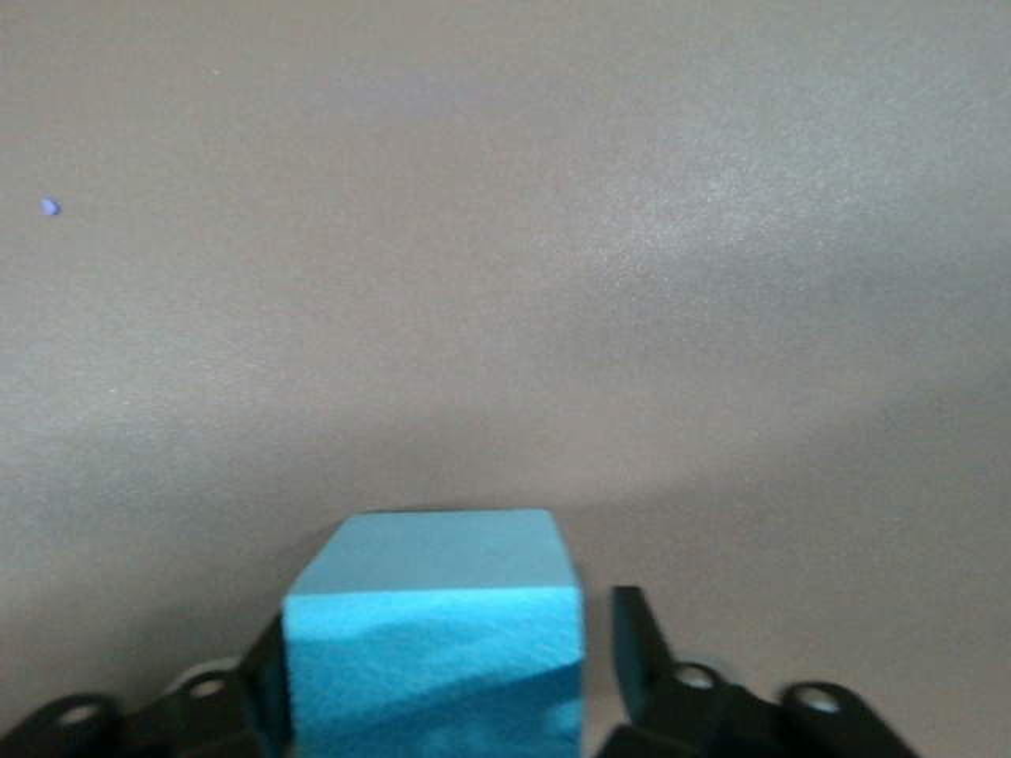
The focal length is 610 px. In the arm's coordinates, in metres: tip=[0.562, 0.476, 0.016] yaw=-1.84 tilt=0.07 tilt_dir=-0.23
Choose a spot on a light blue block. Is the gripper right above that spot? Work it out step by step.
Light blue block: pixel (433, 624)
Going straight down, the gripper lands at: (468, 603)
Gap right in the picture ≈ -0.004 m
Gap up in the picture ≈ 0.013 m, ignoring height (the point only appears below the landing spot because of the viewpoint)
Picture right, in the arm's axes = (cos(yaw), sin(yaw)) = (cos(-1.84), sin(-1.84)) = (-0.266, -0.964)
Picture up, in the arm's axes = (-sin(yaw), cos(yaw)) = (0.964, -0.266)
Move = gap right × picture right + gap up × picture up = -0.004 × (-0.266, -0.964) + 0.013 × (0.964, -0.266) = (0.014, 0.000) m
Target = tip + move = (0.562, 0.476) + (0.014, 0.000) = (0.576, 0.476) m
Distance to move = √(0.014² + 0.000²) = 0.014 m
Lined up (within 0.02 m)? 0.014 < 0.02, so yes
